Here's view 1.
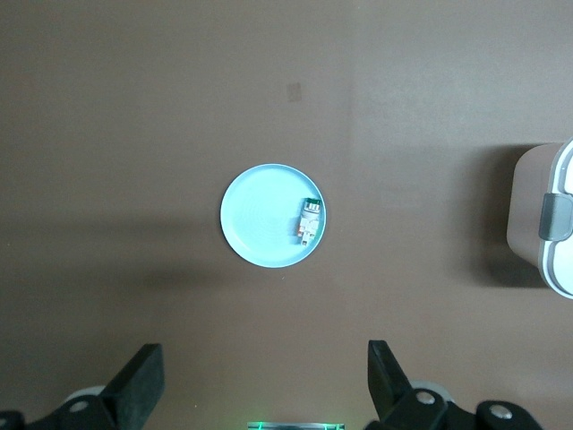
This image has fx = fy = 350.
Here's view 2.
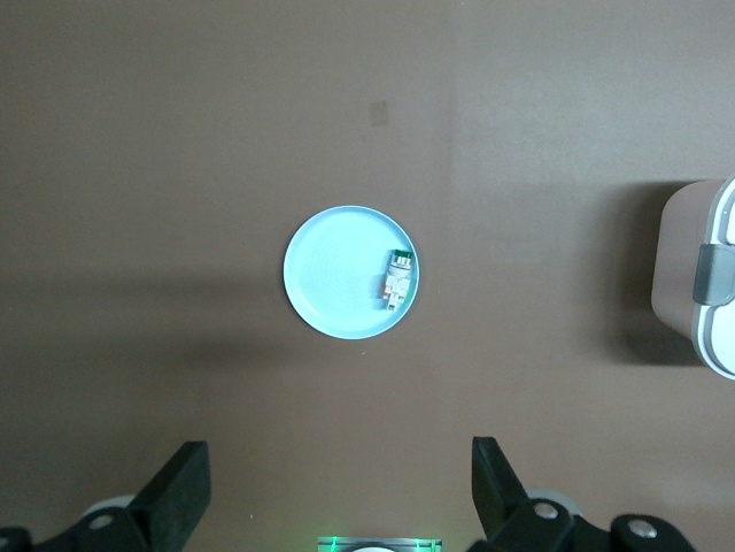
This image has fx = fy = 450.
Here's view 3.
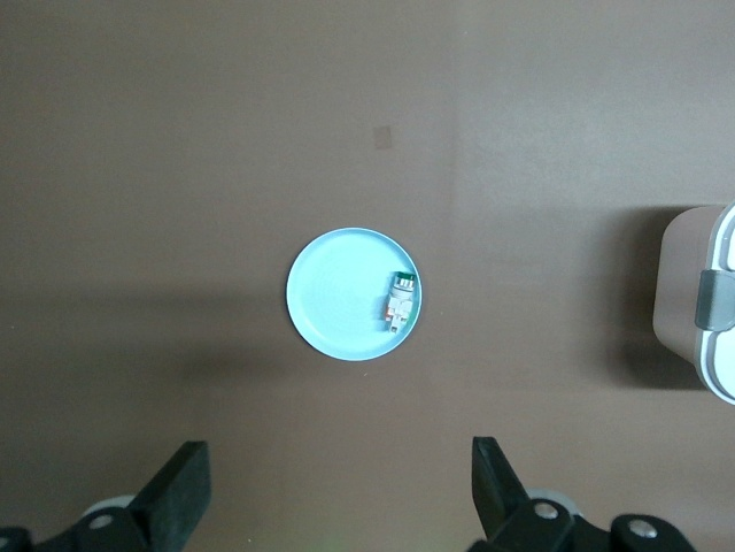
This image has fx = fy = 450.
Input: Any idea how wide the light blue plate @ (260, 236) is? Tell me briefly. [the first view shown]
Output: Somewhere near 18.9cm.
